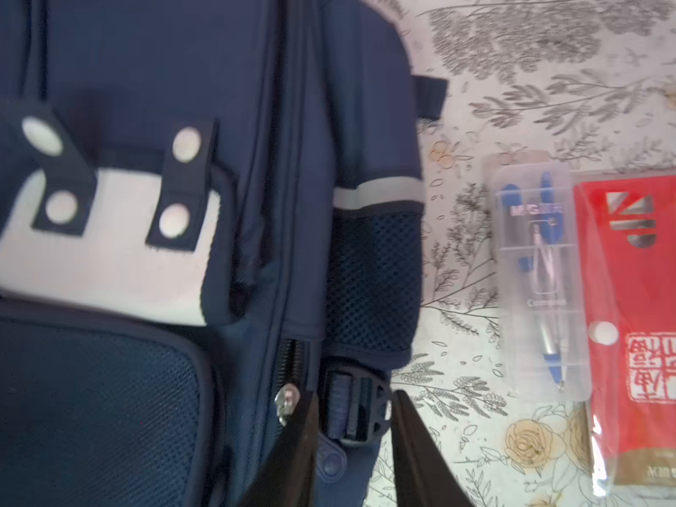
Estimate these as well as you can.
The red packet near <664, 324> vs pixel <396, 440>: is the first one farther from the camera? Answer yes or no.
yes
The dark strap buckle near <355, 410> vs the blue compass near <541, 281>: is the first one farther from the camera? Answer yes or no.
no
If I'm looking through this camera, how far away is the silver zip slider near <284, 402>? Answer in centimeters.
12.2
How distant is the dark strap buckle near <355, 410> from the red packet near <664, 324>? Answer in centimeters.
18.1
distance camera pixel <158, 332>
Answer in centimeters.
12.0
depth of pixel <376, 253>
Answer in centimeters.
13.4
